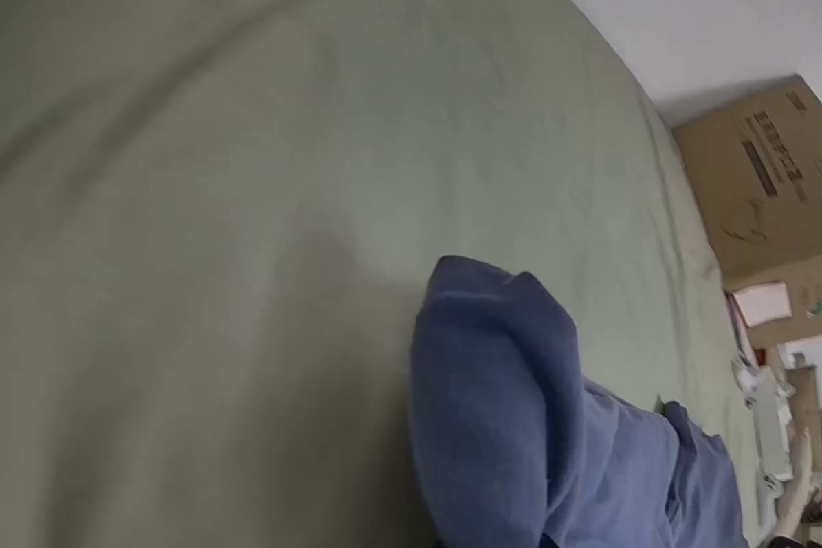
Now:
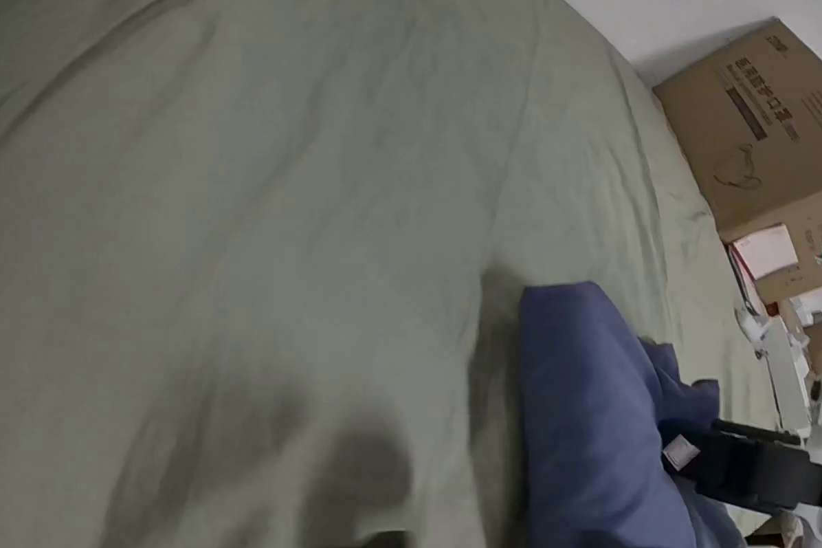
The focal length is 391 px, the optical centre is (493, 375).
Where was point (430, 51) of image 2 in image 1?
[521, 116]
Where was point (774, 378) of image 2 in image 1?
[759, 424]
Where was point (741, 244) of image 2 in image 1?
[740, 294]
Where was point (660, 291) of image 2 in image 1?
[684, 359]
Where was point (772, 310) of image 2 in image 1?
[761, 357]
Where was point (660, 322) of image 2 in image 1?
[681, 386]
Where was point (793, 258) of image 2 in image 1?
[787, 311]
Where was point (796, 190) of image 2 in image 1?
[799, 250]
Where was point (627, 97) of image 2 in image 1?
[655, 144]
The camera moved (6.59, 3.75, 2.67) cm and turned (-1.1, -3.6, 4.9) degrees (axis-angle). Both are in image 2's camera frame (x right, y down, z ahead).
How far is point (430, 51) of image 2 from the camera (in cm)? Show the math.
Same point in image 1: (521, 116)
Lens distortion: too large to triangulate
Estimated depth ≈ 22.2 cm
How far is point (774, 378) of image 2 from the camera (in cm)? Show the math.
Same point in image 1: (759, 424)
Lens distortion: too large to triangulate
Estimated depth ≈ 75.4 cm
